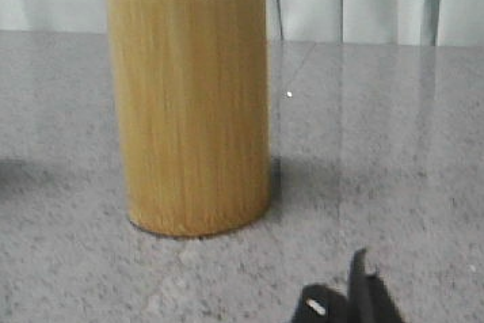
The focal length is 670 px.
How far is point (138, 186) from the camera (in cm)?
35.4
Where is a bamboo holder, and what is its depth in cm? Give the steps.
Pixel: (187, 29)
Opposite edges: (115, 107), (267, 99)
Span in the image = sqrt((267 - 115)^2 + (107 - 99)^2) = 152 px
True span: about 7.8 cm
Depth = focal length * true span / span in the image = 670 * 7.8 / 152 = 34.4 cm
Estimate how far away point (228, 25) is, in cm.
32.2
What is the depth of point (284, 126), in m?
0.518
